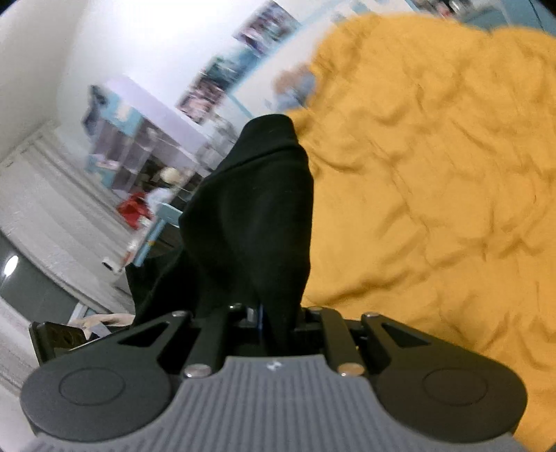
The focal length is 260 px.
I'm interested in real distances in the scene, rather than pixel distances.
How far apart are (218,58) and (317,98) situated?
4.008 ft

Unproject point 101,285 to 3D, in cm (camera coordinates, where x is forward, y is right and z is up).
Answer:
(220.5, -178.3, -50.9)

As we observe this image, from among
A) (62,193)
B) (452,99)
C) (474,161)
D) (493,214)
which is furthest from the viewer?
(62,193)

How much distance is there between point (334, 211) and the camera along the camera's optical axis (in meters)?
0.64

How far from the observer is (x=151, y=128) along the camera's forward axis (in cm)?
200.7

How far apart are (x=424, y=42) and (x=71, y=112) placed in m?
3.32

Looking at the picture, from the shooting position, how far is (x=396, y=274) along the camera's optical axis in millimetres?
392

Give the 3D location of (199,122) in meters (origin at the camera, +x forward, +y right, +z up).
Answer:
(2.158, -0.690, 1.036)

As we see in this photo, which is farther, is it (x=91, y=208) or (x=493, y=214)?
(x=91, y=208)

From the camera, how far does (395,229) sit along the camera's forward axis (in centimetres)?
45.1

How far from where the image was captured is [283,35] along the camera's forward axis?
57.76 inches

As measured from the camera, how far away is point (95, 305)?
6.904ft

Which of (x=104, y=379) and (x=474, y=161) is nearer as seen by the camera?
(x=104, y=379)

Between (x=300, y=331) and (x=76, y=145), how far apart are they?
349.6 cm

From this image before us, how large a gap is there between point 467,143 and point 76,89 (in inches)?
128.78

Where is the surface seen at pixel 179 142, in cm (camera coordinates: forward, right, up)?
(206.2, -83.5, 81.0)

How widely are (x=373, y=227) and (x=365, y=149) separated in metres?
0.26

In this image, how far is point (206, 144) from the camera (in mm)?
2254

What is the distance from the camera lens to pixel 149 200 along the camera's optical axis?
244.8 cm

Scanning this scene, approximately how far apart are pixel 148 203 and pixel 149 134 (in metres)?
0.72

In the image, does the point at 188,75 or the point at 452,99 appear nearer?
the point at 452,99

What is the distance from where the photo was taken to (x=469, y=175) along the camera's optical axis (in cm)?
35.6

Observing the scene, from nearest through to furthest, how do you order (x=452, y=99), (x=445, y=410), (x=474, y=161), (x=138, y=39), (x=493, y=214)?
(x=445, y=410)
(x=493, y=214)
(x=474, y=161)
(x=452, y=99)
(x=138, y=39)
